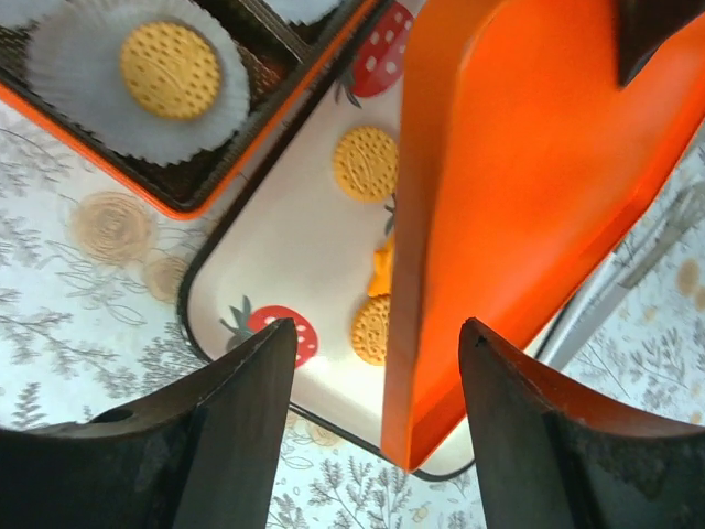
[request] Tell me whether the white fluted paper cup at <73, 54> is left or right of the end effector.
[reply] Left, as far as I can tell.
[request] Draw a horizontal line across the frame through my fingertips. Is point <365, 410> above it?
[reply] No.
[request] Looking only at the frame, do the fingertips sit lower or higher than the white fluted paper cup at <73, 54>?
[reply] In the frame, the fingertips appear lower than the white fluted paper cup at <73, 54>.
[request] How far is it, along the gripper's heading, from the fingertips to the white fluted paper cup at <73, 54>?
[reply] It's 143 millimeters.
